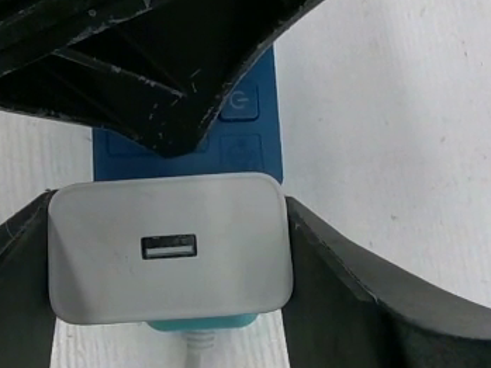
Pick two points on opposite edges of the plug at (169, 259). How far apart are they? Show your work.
Physical size ≈ 3.1 cm
Endpoints: (164, 179), (173, 320)
Size in the image = √((173 − 164)² + (320 − 179)²) = 141 px
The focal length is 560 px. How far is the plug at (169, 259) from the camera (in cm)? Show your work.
Distance from the camera = focal length × physical size / size in the image = 560 × 3.1 / 141 = 12.3 cm
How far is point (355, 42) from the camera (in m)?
0.267
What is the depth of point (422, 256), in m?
0.253
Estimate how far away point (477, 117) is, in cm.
26.2
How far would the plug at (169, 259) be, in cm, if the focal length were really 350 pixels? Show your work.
Distance from the camera = focal length × physical size / size in the image = 350 × 3.1 / 141 = 7.7 cm
